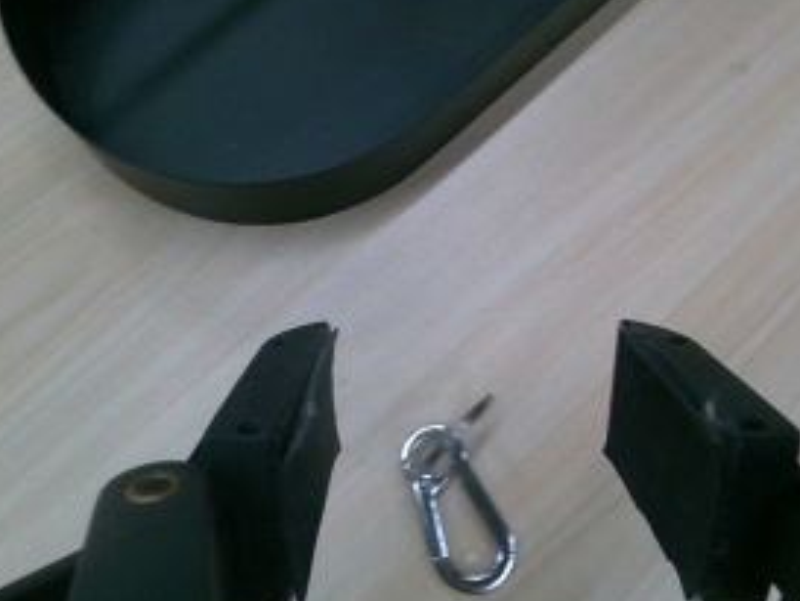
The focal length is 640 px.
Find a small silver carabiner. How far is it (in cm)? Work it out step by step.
Location: (438, 441)
Edges: (445, 425), (475, 592)
Size in the image = √((475 - 445)² + (592 - 425)²) = 170 px
Real size ≈ 4.7 cm
Depth = focal length × real size / size in the image = 640 × 4.7 / 170 = 17.7 cm
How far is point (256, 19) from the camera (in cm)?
21.7
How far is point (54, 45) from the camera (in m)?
0.211
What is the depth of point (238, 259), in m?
0.198
